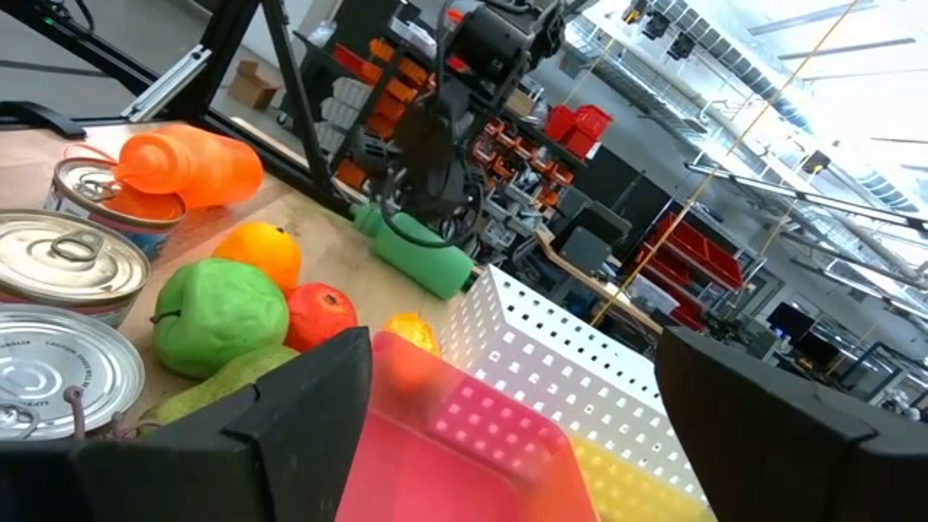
**Question:** If the green pear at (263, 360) were reflected across the gripper in the camera view, which side of the gripper would it end up on, left or right?
**Answer:** right

**Question:** Suppose the picture were reflected as in a mirror. Where would the gripper sit relative to the green pear, left or right?
**Answer:** left

